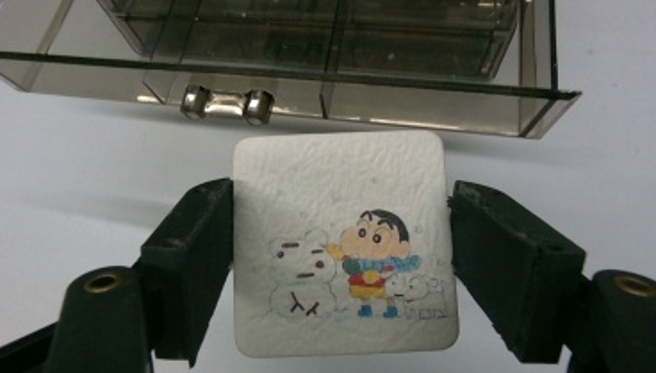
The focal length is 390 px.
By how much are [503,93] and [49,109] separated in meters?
0.286

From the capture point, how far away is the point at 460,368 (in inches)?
6.87

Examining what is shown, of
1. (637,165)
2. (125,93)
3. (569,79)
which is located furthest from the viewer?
(569,79)

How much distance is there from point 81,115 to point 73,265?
10.6 cm

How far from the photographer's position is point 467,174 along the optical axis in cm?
21.0

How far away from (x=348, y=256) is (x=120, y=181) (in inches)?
7.48

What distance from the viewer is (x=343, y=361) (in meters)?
0.179

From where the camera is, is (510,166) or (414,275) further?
(510,166)

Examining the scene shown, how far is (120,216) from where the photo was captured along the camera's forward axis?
21.9 centimetres

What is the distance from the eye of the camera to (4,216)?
227mm

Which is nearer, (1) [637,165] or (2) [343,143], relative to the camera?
(2) [343,143]

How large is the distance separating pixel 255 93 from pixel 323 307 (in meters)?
0.083

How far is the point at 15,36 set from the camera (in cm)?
16.3

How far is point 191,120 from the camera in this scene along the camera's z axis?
24.2cm

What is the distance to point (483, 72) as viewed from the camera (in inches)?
8.67

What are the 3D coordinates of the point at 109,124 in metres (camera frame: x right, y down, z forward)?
(-0.145, -0.041, 0.248)

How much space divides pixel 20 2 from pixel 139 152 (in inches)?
3.81

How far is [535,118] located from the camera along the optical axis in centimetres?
13.3

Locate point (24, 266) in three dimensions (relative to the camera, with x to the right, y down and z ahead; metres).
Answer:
(-0.175, 0.046, 0.212)

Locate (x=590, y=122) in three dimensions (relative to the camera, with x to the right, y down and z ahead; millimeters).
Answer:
(142, -35, 216)

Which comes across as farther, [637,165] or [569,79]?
[569,79]

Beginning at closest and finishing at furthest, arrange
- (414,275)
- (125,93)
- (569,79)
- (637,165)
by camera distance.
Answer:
1. (414,275)
2. (125,93)
3. (637,165)
4. (569,79)

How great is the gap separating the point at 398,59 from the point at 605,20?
129 millimetres
